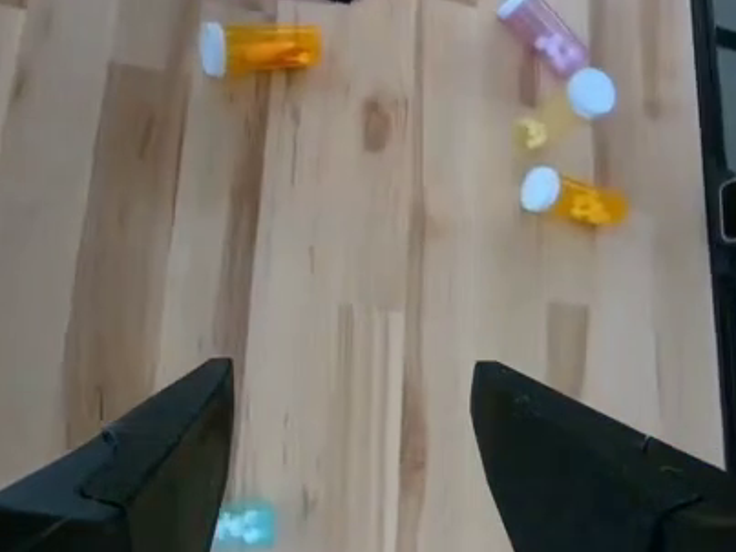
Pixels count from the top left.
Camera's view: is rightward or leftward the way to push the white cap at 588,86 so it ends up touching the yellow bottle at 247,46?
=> leftward
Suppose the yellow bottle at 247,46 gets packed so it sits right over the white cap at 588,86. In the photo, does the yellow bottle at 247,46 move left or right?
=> right
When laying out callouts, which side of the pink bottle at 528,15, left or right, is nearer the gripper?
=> left
